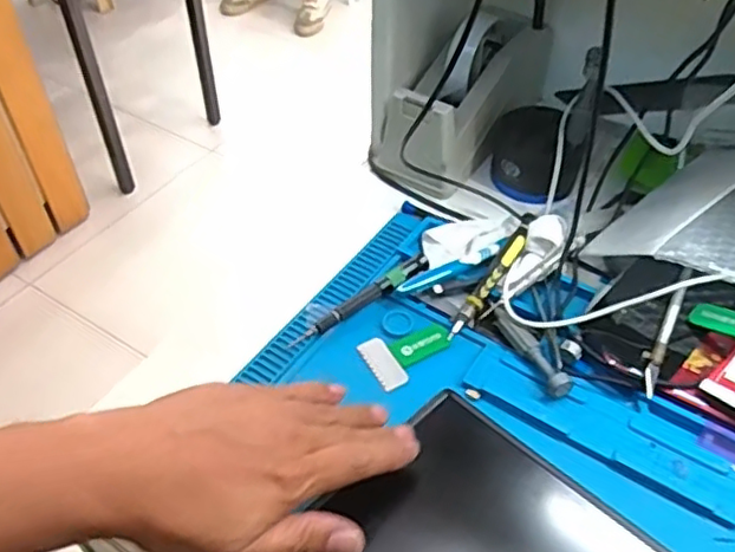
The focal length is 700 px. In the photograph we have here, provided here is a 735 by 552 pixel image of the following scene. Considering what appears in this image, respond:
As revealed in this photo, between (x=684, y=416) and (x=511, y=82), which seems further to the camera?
(x=511, y=82)

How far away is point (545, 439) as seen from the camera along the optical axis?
47.4 cm

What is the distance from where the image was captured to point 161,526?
1.097ft

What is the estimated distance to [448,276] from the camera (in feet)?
1.81

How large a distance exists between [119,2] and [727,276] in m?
2.52

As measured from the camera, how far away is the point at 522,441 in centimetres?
47.9

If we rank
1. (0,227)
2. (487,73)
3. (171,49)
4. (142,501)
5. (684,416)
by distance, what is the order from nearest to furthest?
1. (142,501)
2. (684,416)
3. (487,73)
4. (0,227)
5. (171,49)

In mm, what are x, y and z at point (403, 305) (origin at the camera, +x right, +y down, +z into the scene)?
(28, 23, 545)

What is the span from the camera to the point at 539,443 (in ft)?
1.56

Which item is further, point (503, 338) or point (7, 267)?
point (7, 267)

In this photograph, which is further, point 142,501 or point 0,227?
point 0,227

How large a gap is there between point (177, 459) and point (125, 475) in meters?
0.03

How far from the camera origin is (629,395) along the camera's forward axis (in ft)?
1.60

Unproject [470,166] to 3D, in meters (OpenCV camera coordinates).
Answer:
(0.098, -0.104, 0.659)

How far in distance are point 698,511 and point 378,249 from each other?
0.30 metres

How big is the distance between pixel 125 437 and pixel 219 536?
6.6 centimetres

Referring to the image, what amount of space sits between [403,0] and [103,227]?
1.33 m

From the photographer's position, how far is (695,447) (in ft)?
1.50

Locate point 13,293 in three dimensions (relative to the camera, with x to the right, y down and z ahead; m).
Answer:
(-0.799, 0.040, 1.576)

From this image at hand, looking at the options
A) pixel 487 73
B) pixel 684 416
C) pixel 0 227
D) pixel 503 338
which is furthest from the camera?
pixel 0 227

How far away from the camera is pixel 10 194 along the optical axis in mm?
1513

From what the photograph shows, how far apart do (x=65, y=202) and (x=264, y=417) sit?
5.104 ft

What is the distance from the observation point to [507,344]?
51.2 cm
